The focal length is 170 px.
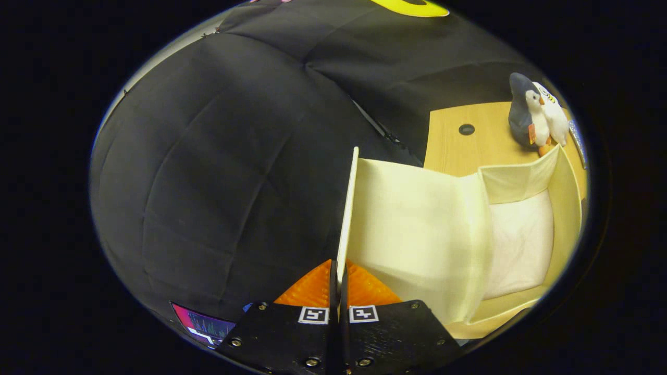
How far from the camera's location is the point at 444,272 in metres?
0.165

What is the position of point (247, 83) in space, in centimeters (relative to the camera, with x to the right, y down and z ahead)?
(-34.2, -47.8, 43.8)

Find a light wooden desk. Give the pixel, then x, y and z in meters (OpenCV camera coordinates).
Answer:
(453, 146), at (0.346, -0.167, 0.416)

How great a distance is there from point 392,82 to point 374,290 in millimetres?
766

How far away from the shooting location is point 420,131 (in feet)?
2.454

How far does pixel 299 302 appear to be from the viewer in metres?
0.079

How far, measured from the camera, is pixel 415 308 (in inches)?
2.48

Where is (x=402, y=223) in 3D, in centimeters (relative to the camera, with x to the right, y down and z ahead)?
(7.5, 4.0, 19.0)

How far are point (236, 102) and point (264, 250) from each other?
0.631 meters

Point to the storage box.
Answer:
(565,208)

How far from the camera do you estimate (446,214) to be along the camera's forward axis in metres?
0.204

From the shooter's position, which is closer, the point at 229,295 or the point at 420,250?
the point at 420,250

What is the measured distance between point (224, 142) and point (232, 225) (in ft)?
1.066

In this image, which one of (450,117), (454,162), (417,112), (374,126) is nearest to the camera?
(454,162)

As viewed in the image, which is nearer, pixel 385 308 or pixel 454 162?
pixel 385 308

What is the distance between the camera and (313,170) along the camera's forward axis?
0.651 meters

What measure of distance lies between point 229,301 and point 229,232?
37.5 centimetres

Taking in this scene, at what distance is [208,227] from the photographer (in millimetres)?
444

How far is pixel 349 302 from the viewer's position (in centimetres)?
8.1

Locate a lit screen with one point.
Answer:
[206,325]

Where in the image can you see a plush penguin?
(531,117)
